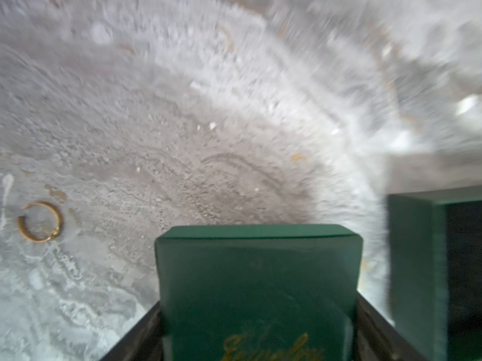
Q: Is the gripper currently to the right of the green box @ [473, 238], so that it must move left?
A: no
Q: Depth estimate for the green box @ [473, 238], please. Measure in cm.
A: ~12.7cm
